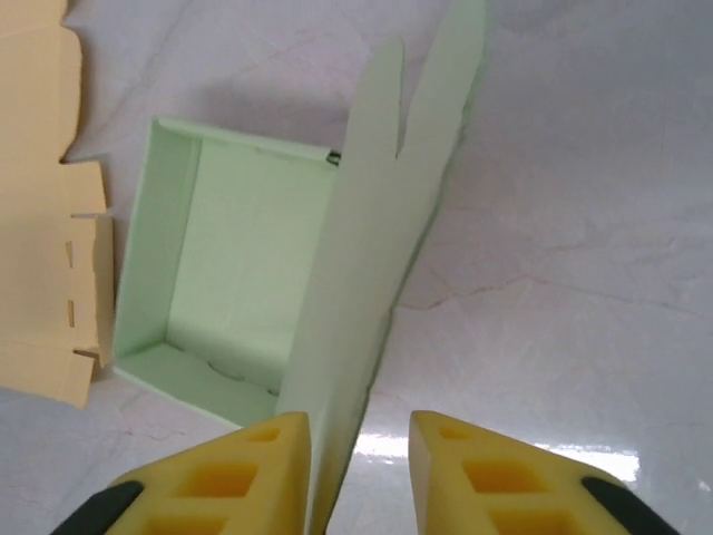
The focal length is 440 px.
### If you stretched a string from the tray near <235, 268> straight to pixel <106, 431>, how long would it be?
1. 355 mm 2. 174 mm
2

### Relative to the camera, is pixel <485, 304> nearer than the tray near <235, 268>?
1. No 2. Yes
2

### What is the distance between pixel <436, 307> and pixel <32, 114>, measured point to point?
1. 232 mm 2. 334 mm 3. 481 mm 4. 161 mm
2

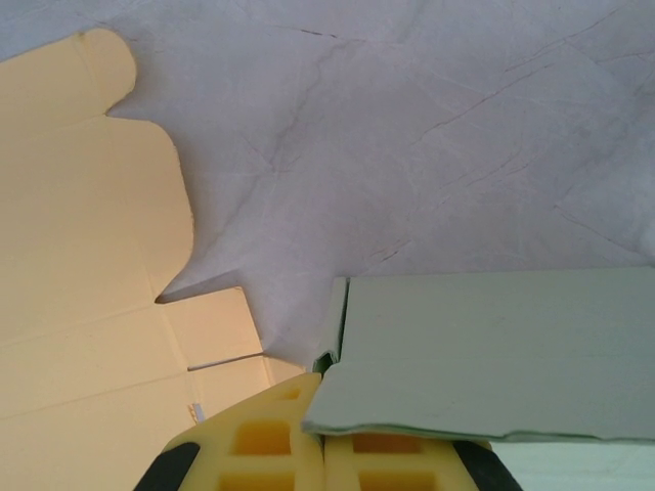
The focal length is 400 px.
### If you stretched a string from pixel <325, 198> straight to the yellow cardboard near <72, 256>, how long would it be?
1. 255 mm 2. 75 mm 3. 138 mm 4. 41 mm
3

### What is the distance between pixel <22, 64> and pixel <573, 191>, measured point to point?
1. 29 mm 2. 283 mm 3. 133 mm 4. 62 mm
2

